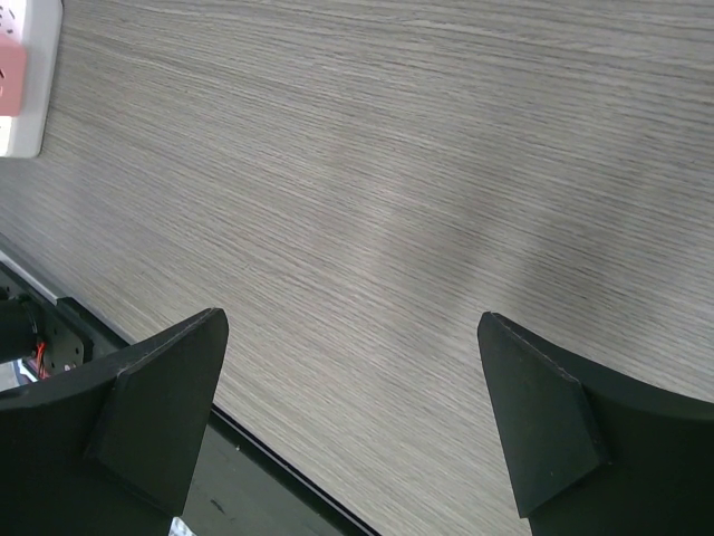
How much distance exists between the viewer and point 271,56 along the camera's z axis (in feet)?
0.85

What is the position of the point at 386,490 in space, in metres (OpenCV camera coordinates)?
(0.017, 0.134, 0.261)

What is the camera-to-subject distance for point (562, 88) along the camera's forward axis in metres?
0.18

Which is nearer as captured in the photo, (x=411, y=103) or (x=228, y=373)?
(x=411, y=103)

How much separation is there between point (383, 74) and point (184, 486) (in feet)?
0.66

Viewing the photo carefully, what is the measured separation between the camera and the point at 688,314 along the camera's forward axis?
0.17 m

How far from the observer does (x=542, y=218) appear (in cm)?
19.6

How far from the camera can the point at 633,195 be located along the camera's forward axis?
0.18m

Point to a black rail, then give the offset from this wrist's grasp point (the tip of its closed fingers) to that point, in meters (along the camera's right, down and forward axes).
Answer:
(97, 331), offset (-0.241, 0.041, 0.255)

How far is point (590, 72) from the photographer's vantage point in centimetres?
17.9

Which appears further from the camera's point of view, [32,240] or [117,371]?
[32,240]

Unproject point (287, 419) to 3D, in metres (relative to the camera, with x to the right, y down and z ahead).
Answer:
(-0.048, 0.103, 0.295)

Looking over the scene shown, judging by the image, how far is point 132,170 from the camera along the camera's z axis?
0.34 m

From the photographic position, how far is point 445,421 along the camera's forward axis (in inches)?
9.25

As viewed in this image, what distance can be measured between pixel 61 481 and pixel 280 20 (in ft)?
0.84

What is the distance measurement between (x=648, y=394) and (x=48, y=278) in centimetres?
51.9

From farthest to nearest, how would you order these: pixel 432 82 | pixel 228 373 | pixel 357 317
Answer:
pixel 228 373 > pixel 357 317 > pixel 432 82

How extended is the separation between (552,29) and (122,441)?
211mm
